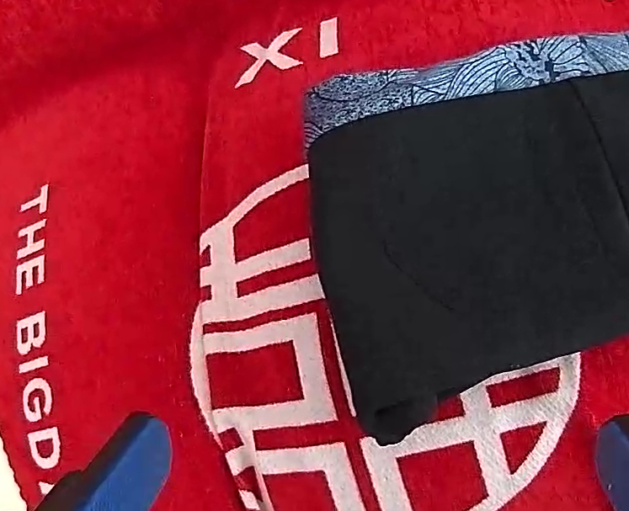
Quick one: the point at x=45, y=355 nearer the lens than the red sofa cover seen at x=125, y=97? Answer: Yep.
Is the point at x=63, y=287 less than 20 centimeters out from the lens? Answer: Nope.
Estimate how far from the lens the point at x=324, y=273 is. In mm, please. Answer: 327 millimeters.
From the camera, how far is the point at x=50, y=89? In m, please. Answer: 0.484 meters.
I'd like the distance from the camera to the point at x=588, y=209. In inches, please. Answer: 10.8 inches.
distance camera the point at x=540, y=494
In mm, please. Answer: 299 millimeters.
